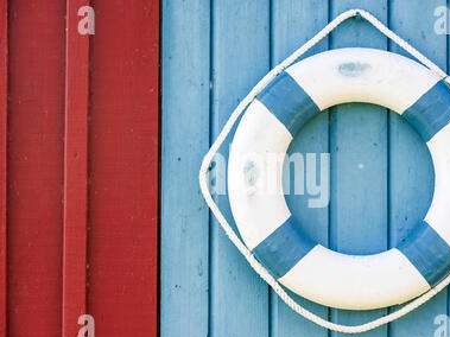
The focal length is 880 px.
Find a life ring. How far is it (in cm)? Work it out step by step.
Position in the image: (430, 126)
Endpoints: (268, 86), (449, 271)
Apparent span = sqrt((449 - 268)^2 + (271 - 86)^2) = 259 px
Actual span: about 72.0 cm
Distance from the camera = focal length * actual span / apparent span = 880 * 72.0 / 259 = 244.6 cm
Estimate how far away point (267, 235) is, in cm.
243.8
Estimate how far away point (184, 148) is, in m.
2.550
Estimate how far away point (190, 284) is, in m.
2.544
